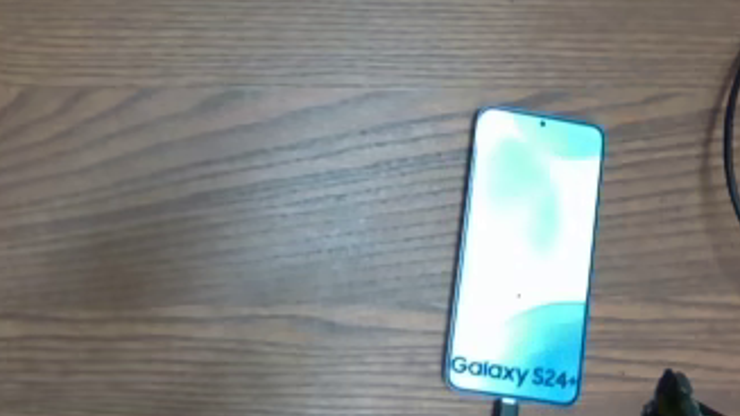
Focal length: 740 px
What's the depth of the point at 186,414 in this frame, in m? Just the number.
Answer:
0.385
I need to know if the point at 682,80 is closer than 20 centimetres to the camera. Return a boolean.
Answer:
false
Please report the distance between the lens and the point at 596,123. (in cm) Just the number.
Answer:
44.1
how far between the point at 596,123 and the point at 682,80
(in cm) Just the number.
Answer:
6.2
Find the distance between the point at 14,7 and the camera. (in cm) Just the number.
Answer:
38.3
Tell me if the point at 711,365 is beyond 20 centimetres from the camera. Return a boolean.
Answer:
true
